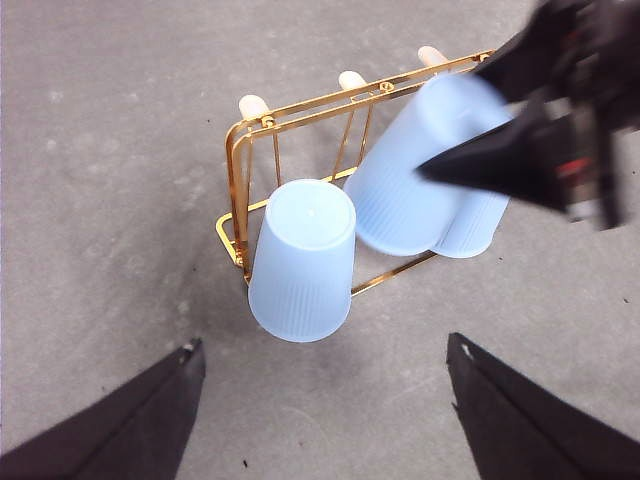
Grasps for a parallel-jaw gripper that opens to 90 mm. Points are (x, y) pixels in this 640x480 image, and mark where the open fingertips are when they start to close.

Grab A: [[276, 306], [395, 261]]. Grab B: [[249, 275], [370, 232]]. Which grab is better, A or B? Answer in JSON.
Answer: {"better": "B", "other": "slips"}

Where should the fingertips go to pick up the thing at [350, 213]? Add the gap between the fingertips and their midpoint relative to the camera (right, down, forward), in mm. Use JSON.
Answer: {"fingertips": [[244, 242], [367, 266]], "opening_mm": 83, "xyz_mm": [-14, 9, 299]}

